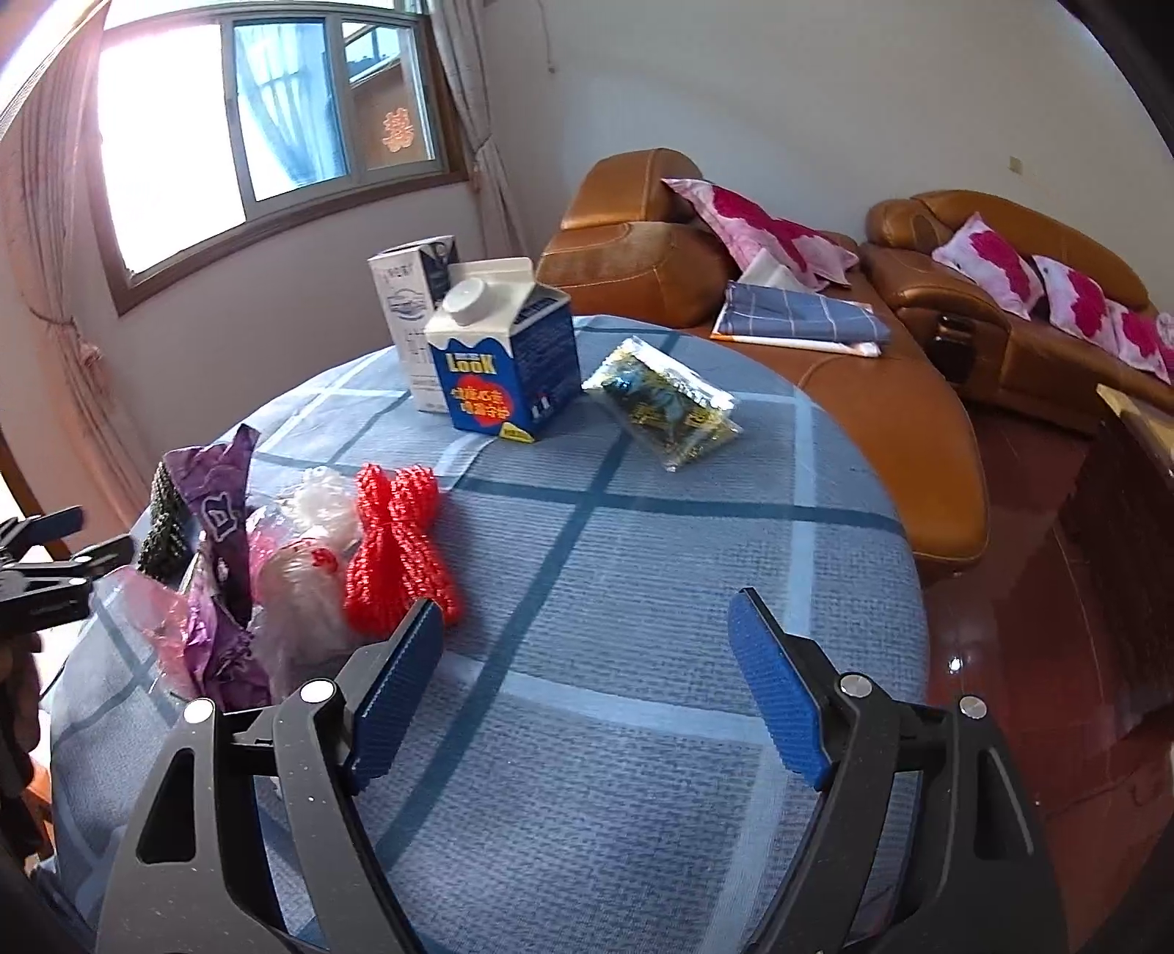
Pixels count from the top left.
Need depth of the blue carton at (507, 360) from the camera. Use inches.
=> About 10.0 in
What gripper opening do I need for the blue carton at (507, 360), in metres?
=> About 0.096 m
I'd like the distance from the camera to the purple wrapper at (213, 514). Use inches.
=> About 6.2 in
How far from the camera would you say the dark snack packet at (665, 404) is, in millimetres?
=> About 261 mm
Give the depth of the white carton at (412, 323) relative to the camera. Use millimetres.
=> About 294 mm
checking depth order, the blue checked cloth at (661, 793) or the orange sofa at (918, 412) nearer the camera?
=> The blue checked cloth
